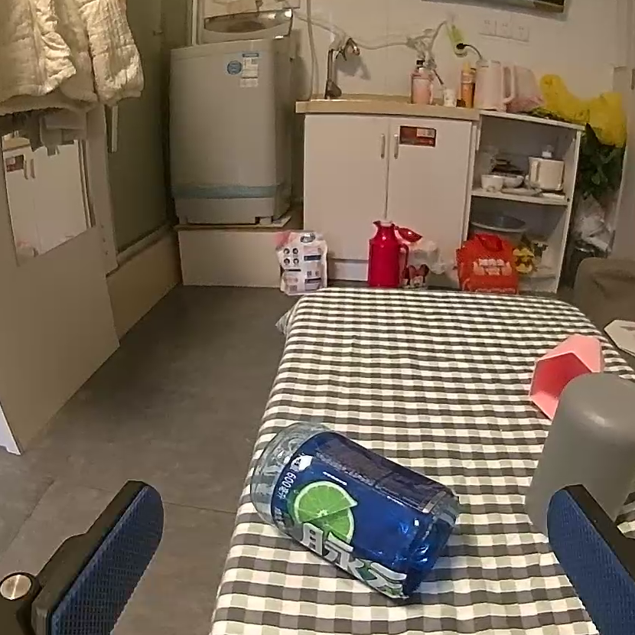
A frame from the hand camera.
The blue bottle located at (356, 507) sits 24 cm from the camera.
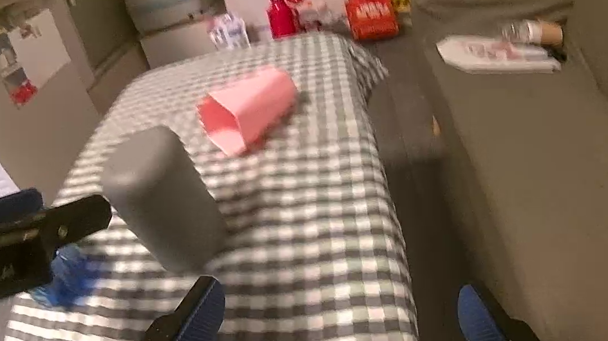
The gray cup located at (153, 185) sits 20 cm from the camera.
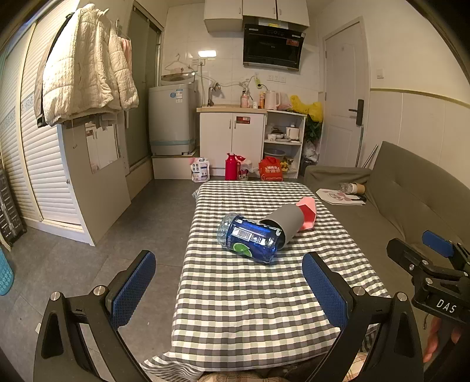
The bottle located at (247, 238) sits 31 cm from the camera.
